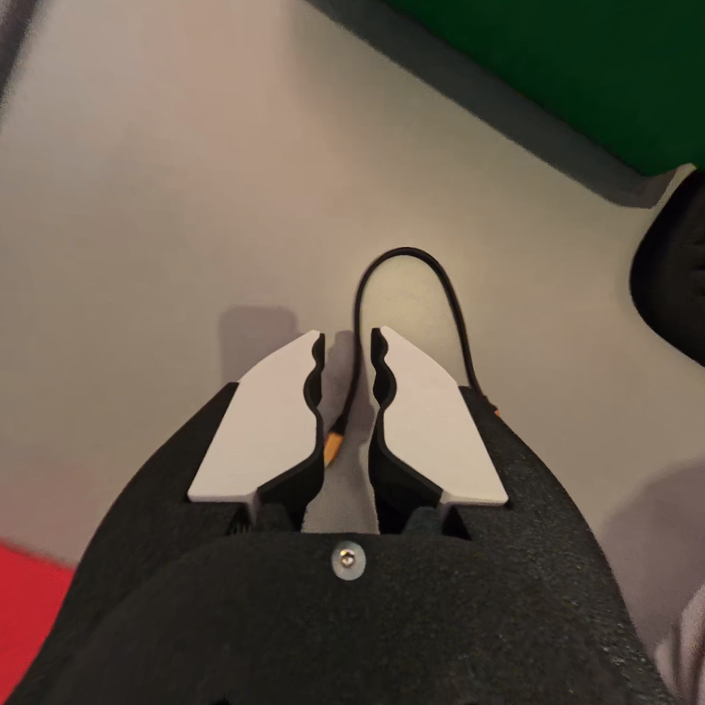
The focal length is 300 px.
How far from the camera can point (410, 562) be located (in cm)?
4.9

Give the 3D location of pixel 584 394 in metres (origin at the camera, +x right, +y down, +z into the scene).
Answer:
(0.165, 0.030, 0.211)

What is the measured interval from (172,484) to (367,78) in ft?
0.768

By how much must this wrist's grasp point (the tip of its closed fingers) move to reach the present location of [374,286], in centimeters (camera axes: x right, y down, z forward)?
(1.6, -3.6, 5.3)

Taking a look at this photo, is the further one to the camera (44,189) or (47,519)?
(47,519)

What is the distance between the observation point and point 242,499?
2.44 inches

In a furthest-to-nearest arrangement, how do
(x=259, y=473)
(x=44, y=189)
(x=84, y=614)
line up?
(x=44, y=189) → (x=259, y=473) → (x=84, y=614)

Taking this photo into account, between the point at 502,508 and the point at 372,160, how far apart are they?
20.0 cm

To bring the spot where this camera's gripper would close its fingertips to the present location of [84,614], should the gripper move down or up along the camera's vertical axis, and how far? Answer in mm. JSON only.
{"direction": "down", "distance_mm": 49}

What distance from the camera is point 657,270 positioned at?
7.48 inches

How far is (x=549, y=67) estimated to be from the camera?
0.161 metres

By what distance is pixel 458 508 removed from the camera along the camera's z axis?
62 millimetres

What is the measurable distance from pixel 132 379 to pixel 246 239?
12.0 centimetres

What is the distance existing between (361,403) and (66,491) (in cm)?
21.2

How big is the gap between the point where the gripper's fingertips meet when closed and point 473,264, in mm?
110

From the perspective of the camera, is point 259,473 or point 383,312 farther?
point 383,312

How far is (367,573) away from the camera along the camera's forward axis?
4.8cm

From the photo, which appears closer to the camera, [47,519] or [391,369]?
[391,369]

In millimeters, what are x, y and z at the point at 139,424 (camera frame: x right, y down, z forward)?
(-145, 49, 201)

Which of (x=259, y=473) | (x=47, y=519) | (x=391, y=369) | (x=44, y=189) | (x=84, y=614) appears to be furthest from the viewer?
(x=47, y=519)

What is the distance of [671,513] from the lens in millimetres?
222

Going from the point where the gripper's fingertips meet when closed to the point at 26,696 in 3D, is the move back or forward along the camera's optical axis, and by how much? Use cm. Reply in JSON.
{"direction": "back", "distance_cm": 10.5}

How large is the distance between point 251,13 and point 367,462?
0.950ft

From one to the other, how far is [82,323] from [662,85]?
34.4cm

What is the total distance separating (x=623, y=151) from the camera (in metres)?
0.185

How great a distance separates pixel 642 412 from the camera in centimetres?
21.3

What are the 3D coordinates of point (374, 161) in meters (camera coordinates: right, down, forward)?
(0.014, -0.121, 0.188)
